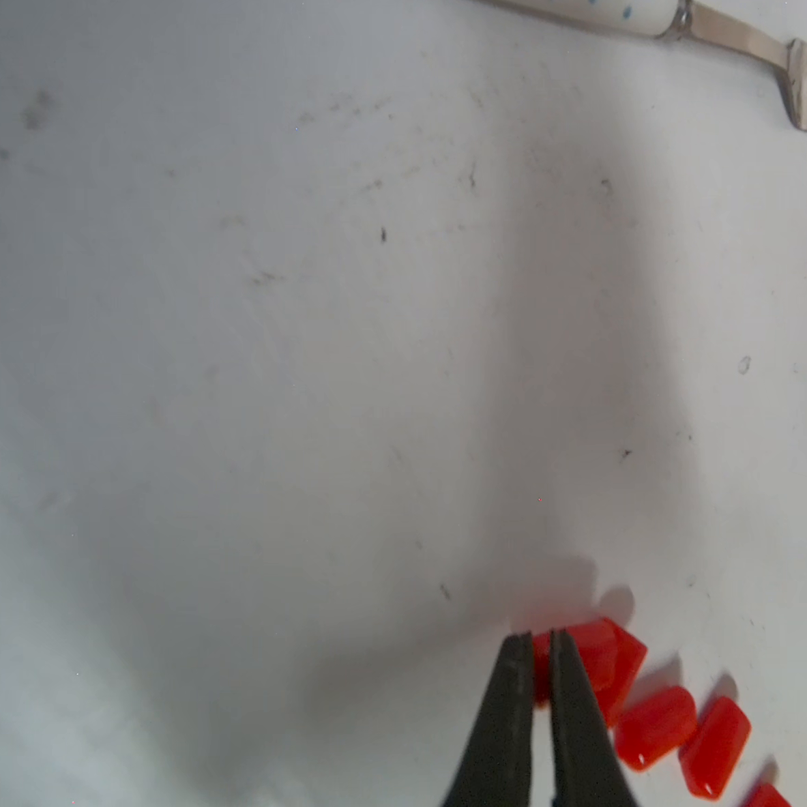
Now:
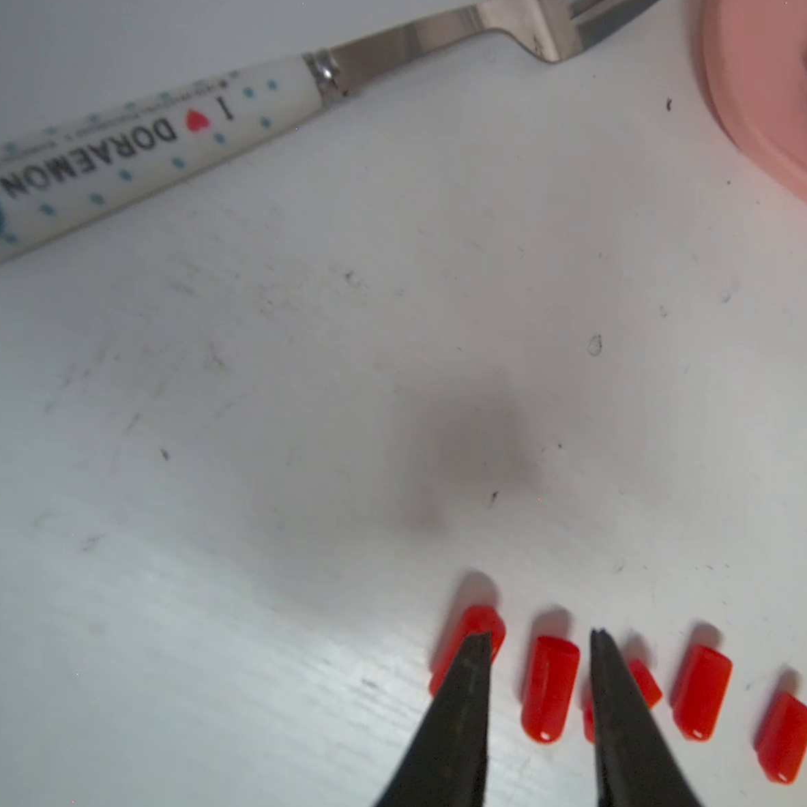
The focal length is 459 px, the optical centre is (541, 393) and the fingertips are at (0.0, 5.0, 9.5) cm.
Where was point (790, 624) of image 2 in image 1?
[788, 712]
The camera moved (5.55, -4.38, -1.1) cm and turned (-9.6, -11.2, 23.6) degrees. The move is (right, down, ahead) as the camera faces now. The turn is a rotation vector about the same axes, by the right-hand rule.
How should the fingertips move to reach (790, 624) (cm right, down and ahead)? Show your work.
Same point in image 1: (788, 712)
Lens distortion: small
Without the rotation = (788, 712) rotated by (9.6, 11.2, -23.6) degrees = (996, 503)
Disparity in x = 996 - 790 = 206 px
Pixels from centre = 996 - 541 = 455 px
Depth = (focal length · move right - pixels from centre · move ahead) / disparity = (459 · 5.55 - 455 · (-1.1)) / 206 = (2547.45 - (-500.5)) / 206 = 3047.95 / 206 = 14.8 cm
Right of the camera ≈ 8.1 cm
Down from the camera ≈ 7.0 cm
Offset = (right, down, depth) - fingertips = (8.1, 7.0, 14.8) - (0.0, 5.0, 9.5) = (8.1, 2.0, 5.3) cm
Between the fingers? no
